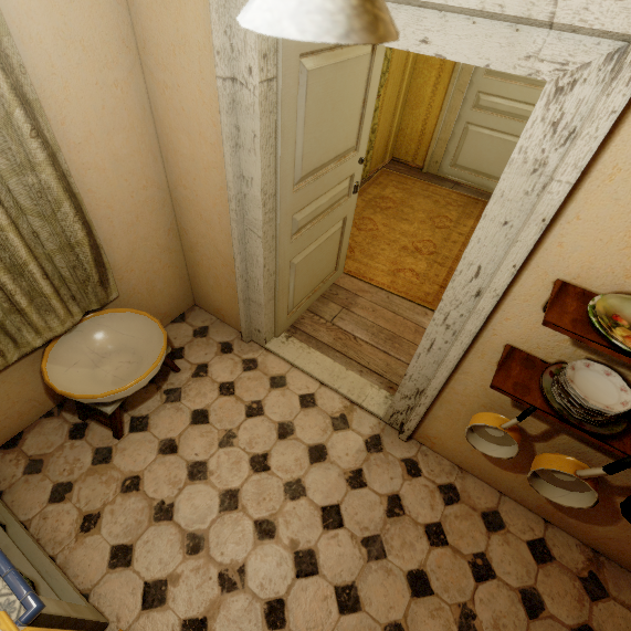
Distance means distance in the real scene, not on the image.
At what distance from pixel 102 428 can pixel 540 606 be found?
283 cm

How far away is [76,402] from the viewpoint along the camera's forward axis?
7.53 feet

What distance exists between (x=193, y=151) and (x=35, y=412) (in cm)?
201

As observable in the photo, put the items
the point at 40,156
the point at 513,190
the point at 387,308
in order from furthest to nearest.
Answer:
the point at 387,308, the point at 40,156, the point at 513,190

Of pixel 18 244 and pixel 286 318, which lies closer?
pixel 18 244

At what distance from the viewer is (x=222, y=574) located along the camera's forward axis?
6.14 feet

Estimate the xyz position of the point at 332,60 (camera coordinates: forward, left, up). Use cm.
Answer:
(192, -9, 137)

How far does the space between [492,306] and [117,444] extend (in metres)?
2.37

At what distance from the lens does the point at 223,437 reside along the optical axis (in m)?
2.39

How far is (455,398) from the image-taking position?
2.05 meters

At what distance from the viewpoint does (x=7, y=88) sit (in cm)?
138

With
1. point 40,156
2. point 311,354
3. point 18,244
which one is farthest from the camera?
point 311,354

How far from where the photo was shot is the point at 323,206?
2.60 m

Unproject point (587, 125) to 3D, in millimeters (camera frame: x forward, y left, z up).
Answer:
(1041, -774, 542)

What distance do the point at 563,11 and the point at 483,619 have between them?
101 inches

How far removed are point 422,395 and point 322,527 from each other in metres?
0.99

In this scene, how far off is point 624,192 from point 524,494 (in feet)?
6.13

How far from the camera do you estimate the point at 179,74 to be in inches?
71.5

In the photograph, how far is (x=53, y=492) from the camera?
2.06 metres

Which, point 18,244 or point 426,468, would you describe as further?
point 426,468

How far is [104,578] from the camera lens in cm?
181

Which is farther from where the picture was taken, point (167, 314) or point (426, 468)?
point (167, 314)

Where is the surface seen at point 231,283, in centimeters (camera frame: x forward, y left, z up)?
(268, 64, 24)
